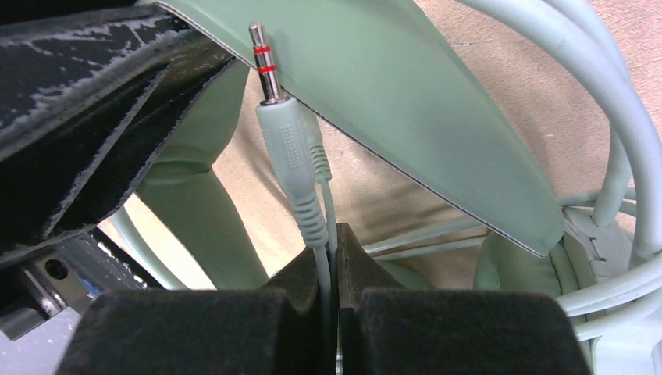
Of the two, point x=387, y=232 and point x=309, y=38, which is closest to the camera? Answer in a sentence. Point x=309, y=38 is in front.
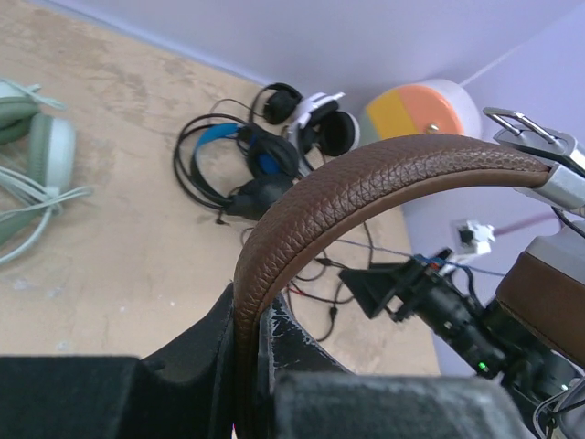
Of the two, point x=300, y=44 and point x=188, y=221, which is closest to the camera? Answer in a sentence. Point x=188, y=221 is in front.
